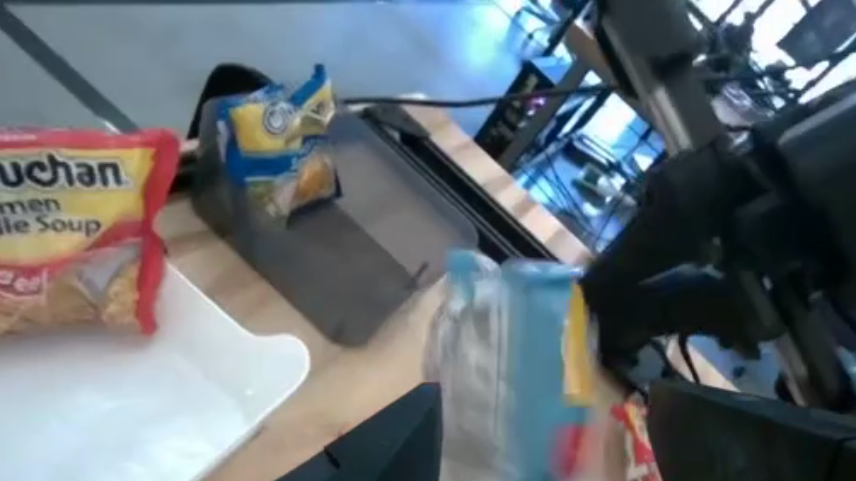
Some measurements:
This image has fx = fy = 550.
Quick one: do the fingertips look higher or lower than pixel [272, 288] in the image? lower
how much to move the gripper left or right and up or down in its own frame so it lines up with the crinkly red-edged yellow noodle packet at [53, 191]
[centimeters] left by 21.5 and up by 2.1
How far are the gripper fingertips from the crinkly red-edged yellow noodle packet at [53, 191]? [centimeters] 26.9
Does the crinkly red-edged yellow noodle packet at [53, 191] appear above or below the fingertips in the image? above
